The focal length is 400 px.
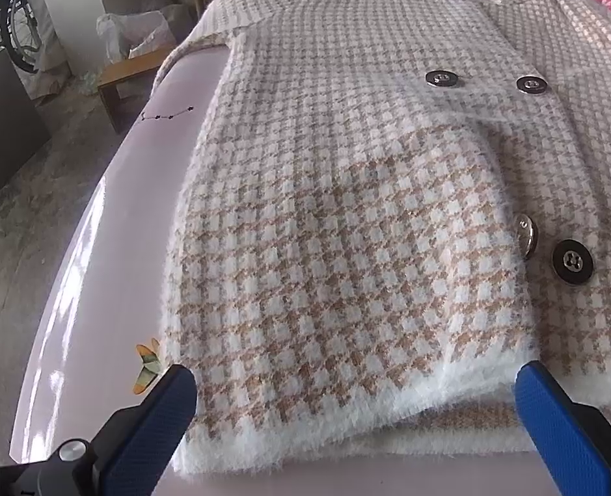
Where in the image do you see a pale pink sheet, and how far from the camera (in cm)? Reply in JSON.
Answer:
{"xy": [94, 267], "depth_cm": 24.2}

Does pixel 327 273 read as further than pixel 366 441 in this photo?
Yes

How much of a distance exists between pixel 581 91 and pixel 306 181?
0.272 m

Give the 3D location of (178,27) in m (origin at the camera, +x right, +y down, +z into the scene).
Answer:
(-0.516, -0.848, 1.331)

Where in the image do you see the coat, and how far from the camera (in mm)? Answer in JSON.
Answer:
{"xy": [354, 208], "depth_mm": 222}

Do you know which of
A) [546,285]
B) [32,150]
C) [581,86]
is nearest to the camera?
[546,285]

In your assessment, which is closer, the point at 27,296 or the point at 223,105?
the point at 223,105

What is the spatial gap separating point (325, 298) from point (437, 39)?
28.7 cm

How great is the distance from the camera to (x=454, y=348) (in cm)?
16.4

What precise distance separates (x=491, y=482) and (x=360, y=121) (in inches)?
9.20

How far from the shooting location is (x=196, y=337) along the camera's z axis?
192 mm

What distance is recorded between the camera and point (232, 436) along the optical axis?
165 millimetres

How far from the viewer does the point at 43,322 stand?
8.85 inches

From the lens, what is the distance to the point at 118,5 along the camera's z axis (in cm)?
123.0

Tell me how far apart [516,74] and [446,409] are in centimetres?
28.7

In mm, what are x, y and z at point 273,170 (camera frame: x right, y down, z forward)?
(-20, -47, 240)

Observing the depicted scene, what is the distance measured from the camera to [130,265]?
238 mm

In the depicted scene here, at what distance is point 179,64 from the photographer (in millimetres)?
377

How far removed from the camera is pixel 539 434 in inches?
3.19
